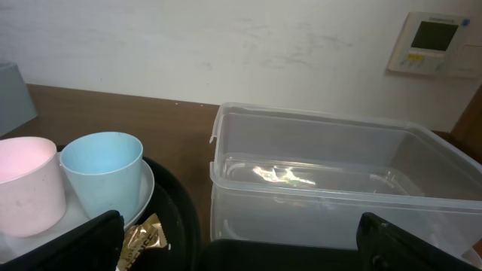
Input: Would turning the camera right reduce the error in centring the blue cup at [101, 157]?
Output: No
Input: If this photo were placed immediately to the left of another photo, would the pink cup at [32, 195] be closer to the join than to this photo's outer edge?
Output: No
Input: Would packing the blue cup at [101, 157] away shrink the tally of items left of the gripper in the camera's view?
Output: Yes
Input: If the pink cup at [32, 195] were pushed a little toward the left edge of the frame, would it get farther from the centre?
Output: Yes
